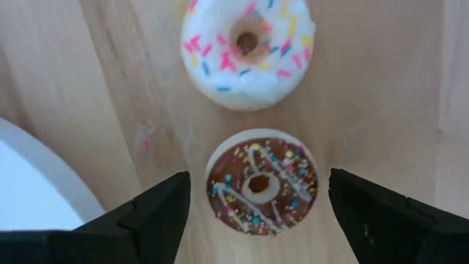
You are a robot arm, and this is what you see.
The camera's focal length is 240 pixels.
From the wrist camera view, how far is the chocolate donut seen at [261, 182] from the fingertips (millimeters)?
It's 13 millimeters.
